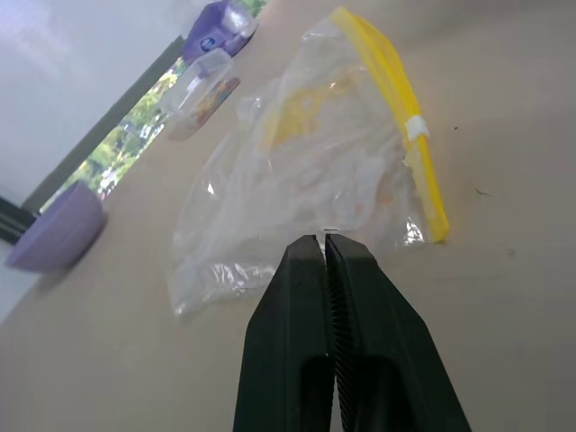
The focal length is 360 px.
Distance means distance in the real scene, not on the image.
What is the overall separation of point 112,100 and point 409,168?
0.70 m

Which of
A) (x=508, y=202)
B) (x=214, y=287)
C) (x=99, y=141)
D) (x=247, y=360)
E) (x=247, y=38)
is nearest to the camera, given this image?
(x=247, y=360)

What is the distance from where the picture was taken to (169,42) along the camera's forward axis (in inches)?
28.09

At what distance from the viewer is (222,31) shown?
0.47 meters

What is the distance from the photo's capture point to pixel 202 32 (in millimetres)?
470

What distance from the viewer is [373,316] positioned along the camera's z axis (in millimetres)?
65

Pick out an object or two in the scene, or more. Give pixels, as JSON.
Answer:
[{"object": "bag", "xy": [316, 166]}]

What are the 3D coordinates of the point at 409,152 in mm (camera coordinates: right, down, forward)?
(44, -24, 128)

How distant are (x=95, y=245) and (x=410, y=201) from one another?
1.176 feet

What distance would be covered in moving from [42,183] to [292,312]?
712 mm

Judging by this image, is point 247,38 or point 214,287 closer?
point 214,287

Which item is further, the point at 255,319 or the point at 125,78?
the point at 125,78

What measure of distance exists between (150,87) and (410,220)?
28.55 inches

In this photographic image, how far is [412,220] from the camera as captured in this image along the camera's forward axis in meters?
0.12

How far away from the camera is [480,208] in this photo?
114 mm

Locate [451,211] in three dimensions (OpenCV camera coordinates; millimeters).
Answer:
(55, -2, 119)

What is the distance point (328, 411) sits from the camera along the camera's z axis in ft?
0.21

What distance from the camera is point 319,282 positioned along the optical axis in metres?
0.07
